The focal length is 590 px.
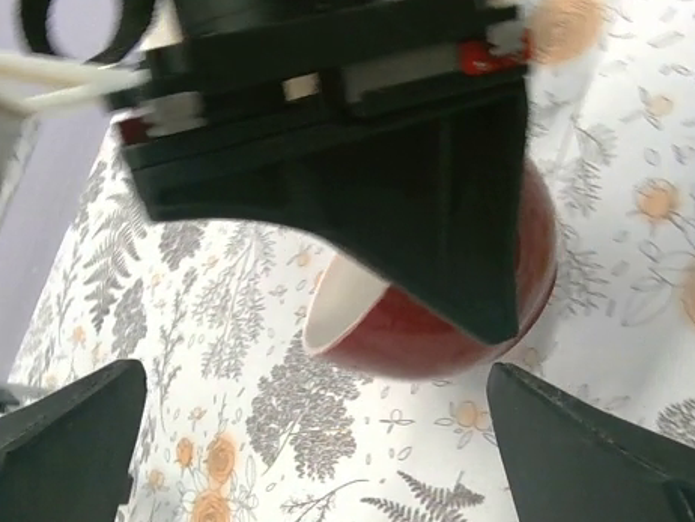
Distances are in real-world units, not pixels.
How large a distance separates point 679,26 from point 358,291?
197 millimetres

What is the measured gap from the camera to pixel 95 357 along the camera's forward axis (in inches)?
20.40

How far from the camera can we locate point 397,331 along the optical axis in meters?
0.19

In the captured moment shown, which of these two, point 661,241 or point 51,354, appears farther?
point 51,354

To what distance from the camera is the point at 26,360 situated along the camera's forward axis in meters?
0.60

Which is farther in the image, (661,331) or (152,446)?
(152,446)

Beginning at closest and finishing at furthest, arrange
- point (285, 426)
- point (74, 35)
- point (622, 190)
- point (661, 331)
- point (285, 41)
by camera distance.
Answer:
1. point (285, 41)
2. point (661, 331)
3. point (622, 190)
4. point (285, 426)
5. point (74, 35)

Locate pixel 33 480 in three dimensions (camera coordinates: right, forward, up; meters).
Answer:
(-0.050, 0.089, -0.035)

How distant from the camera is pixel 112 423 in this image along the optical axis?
0.406 ft

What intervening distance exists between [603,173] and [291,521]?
0.837ft

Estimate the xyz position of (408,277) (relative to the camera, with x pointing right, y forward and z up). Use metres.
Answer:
(0.017, 0.163, -0.005)

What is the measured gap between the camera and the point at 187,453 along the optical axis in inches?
16.09

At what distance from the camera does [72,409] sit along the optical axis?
0.10 m

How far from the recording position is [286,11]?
0.13 meters

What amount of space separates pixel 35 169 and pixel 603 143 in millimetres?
563

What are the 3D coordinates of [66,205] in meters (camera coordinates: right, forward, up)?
(-0.315, 0.652, 0.062)

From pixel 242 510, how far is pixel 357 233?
278 mm

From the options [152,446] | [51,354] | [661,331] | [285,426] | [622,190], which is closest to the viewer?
[661,331]

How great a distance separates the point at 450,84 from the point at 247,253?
31.1cm

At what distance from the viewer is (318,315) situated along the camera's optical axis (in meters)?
0.27

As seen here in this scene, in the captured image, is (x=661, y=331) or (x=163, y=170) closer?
(x=163, y=170)

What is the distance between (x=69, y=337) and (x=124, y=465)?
47.9 centimetres

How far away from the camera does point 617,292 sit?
271 millimetres
